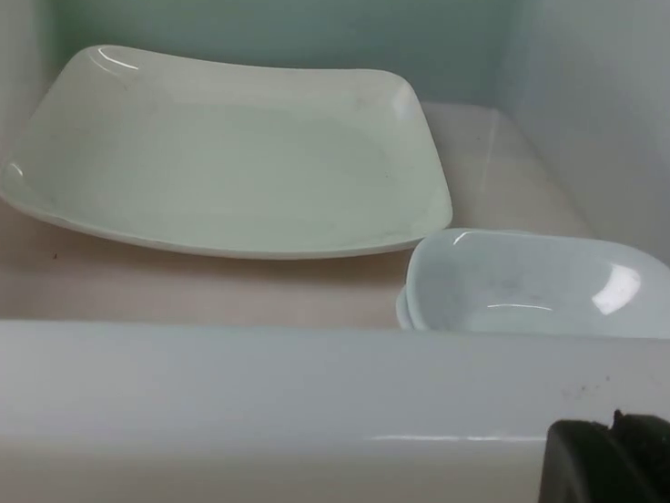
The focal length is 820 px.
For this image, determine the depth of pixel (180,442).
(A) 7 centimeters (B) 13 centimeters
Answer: (B)
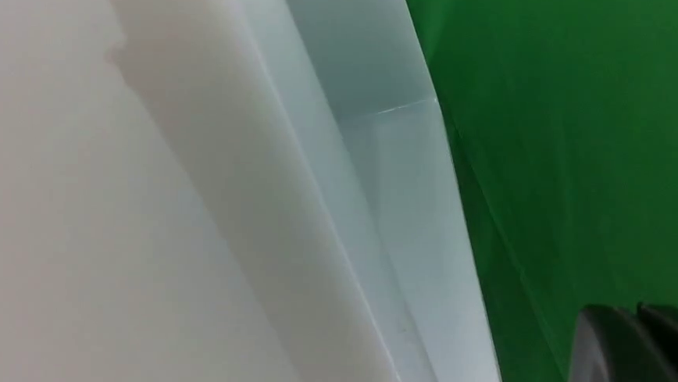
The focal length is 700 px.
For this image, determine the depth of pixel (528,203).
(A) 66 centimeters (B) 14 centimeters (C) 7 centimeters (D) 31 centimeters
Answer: (A)
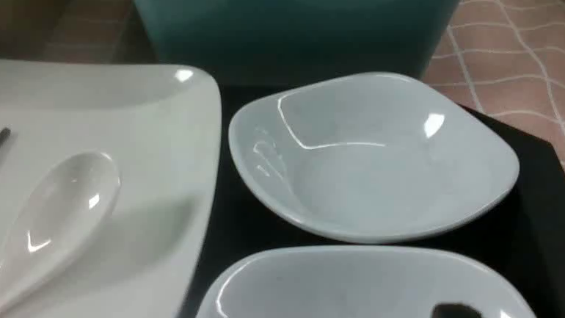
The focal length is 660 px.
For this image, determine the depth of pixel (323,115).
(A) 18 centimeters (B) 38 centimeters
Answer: (B)
